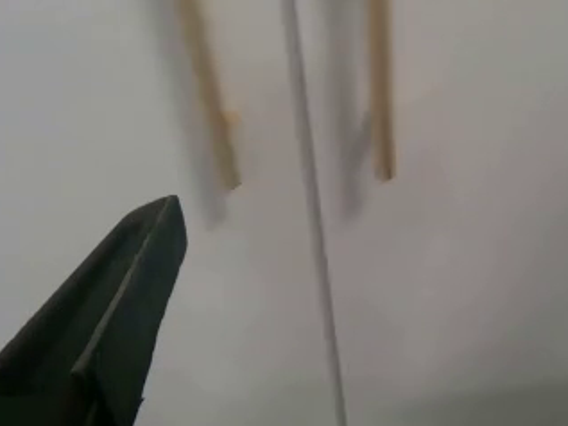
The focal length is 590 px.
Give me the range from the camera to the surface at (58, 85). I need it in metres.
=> I'd estimate 0.269 m.
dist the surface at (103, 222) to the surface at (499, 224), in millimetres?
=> roughly 217 mm
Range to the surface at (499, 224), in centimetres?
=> Close to 31.9 cm.
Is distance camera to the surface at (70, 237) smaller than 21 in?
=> Yes
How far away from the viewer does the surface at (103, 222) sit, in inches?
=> Close to 12.5 in.
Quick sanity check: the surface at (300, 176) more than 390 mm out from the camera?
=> No
